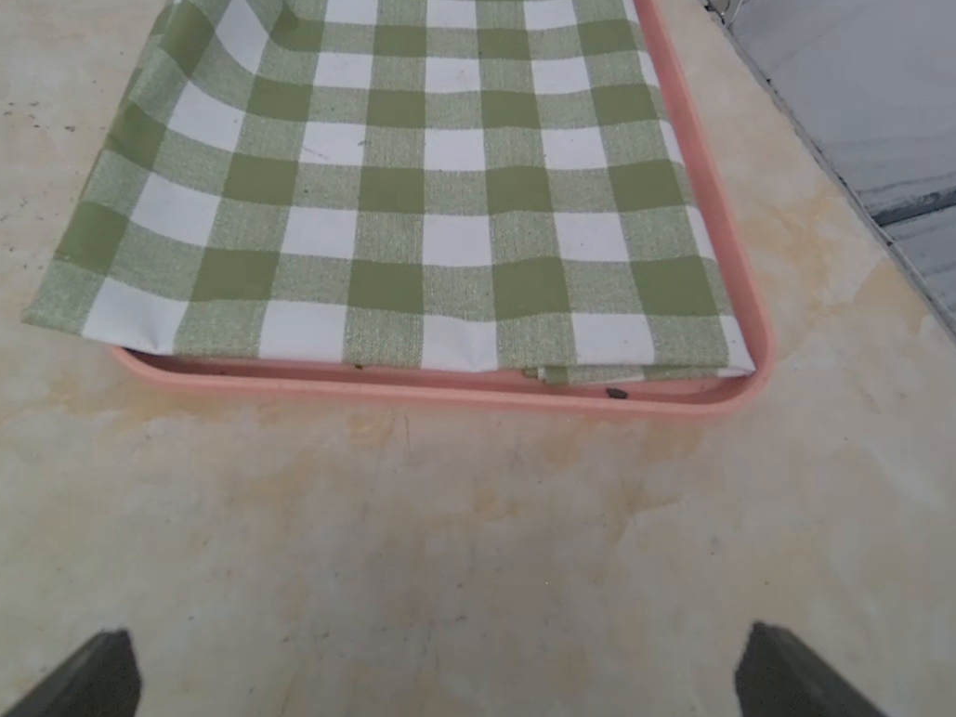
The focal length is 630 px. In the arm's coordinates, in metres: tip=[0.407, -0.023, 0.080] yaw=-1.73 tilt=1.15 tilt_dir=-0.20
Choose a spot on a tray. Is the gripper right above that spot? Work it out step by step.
Tray: at (203, 376)
Where the gripper would land: (424, 711)
Error right in the picture ≈ -0.065 m
Error up in the picture ≈ 0.073 m
Picture right, in the arm's axes = (cos(yaw), sin(yaw)) = (cos(-1.73), sin(-1.73)) = (-0.159, -0.987)
Picture up, in the arm's axes = (-sin(yaw), cos(yaw)) = (0.987, -0.159)
Move = error right × picture right + error up × picture up = -0.065 × (-0.159, -0.987) + 0.073 × (0.987, -0.159) = (0.082, 0.053) m
Target = tip + move = (0.407, -0.023) + (0.082, 0.053) = (0.489, 0.030) m
Distance to move = √(0.082² + 0.053²) = 0.098 m
Lined up (within 0.02 m)? 0.098 ≥ 0.02, so no
